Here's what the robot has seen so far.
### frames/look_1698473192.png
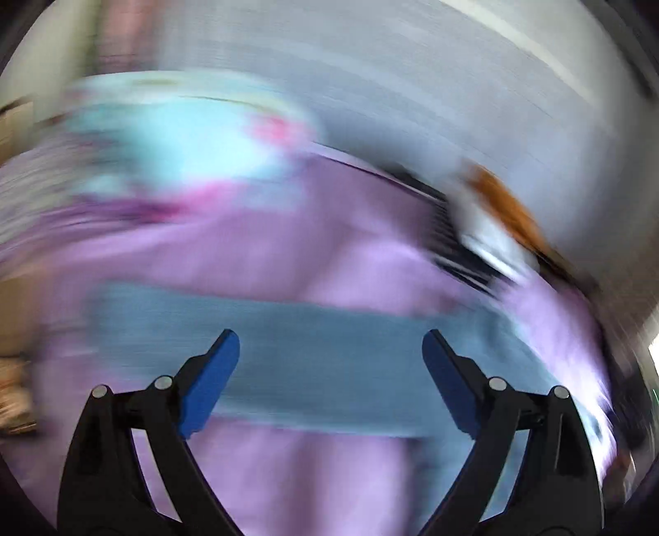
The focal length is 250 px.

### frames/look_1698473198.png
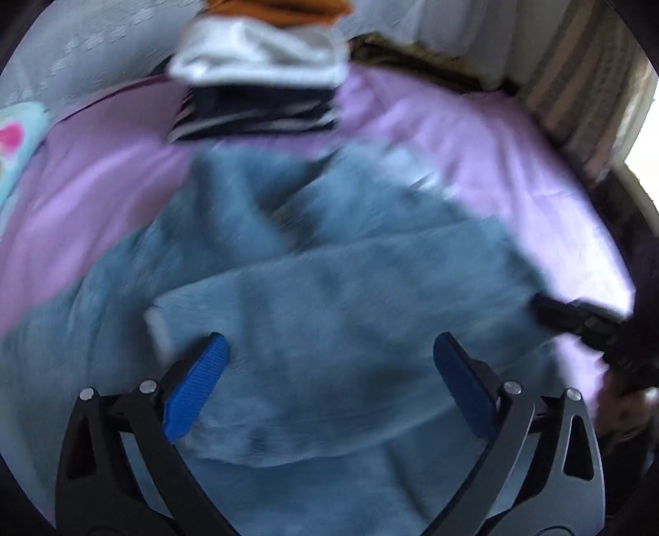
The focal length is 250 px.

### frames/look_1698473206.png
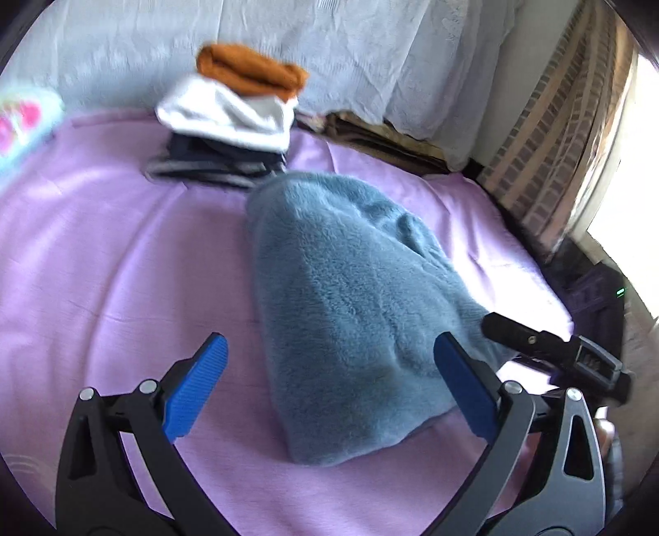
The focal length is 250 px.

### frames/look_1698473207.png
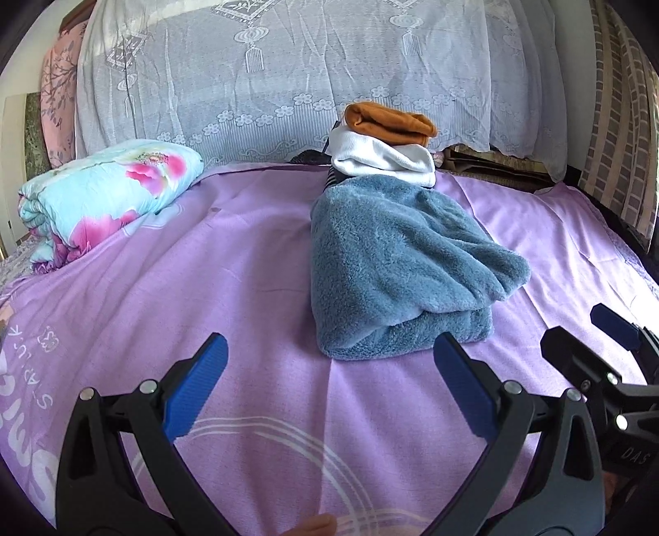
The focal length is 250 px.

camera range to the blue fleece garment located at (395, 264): 171 mm.
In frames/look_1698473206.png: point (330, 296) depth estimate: 134 mm.
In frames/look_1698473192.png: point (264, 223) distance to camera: 312 mm.
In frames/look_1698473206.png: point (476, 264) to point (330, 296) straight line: 384 mm.
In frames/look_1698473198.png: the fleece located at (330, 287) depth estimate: 132 mm.
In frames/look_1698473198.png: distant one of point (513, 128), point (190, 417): Point (513, 128).
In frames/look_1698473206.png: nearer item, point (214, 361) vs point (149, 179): Point (214, 361).
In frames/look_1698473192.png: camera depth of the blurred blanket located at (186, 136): 215 mm.
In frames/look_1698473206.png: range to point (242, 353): 150 mm.
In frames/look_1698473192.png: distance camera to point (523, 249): 370 mm.
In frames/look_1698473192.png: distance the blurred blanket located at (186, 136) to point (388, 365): 313 mm.
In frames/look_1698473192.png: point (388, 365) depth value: 221 mm.
